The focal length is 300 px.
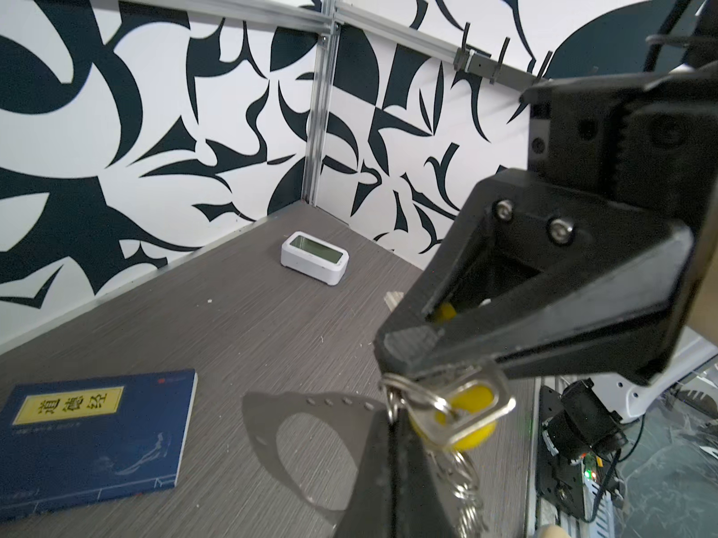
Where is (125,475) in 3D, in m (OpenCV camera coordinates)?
(-0.256, 0.214, 0.374)

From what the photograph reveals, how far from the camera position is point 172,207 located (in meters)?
0.602

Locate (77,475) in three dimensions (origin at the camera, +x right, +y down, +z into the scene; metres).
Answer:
(-0.298, 0.206, 0.368)

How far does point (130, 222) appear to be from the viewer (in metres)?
0.553

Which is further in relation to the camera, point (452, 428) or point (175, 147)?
point (175, 147)

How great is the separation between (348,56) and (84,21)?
19.06 inches

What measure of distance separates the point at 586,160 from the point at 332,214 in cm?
87.8

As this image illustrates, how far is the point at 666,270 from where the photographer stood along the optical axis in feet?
0.227

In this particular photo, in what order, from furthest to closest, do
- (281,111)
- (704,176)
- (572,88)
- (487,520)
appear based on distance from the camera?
(281,111), (487,520), (572,88), (704,176)

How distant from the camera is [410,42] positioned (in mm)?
608

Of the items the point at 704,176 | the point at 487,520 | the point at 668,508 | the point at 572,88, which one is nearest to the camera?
the point at 704,176

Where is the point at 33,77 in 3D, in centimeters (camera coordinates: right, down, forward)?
(-37.0, -20.6, 38.2)

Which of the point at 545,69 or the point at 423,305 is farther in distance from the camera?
the point at 545,69

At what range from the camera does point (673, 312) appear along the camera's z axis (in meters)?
0.078

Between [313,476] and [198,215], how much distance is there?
0.513 m

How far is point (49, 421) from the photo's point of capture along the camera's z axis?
0.396m

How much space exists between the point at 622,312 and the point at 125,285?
0.703 m

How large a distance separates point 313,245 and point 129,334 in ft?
1.114

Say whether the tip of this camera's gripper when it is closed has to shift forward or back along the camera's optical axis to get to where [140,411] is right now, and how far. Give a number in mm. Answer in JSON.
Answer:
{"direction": "forward", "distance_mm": 321}

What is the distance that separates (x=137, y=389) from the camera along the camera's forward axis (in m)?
0.432

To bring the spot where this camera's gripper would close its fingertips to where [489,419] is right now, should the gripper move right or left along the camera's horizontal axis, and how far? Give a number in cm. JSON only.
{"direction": "right", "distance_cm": 1.9}

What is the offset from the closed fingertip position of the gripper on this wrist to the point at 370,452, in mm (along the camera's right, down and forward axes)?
(-6, -5, -20)

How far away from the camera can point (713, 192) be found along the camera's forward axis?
0.062m

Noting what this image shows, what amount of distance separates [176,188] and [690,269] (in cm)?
68.4

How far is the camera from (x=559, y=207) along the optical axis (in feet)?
0.293

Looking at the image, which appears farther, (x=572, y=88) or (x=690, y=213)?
(x=572, y=88)

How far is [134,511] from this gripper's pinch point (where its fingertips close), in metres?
0.414
